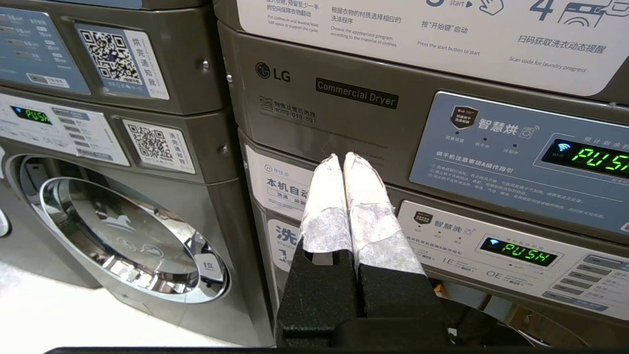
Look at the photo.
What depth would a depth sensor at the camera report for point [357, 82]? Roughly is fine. Around 276 millimeters.
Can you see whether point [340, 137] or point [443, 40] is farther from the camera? Point [340, 137].
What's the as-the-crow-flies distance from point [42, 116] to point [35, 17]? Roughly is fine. Around 190 millimeters.
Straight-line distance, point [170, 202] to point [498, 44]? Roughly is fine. Around 553 millimeters.
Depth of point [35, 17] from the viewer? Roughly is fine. Around 365 millimeters.
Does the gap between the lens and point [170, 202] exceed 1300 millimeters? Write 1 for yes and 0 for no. 0
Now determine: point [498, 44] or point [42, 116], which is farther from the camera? Point [42, 116].
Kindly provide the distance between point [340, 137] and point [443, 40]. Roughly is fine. Around 131 millimeters.
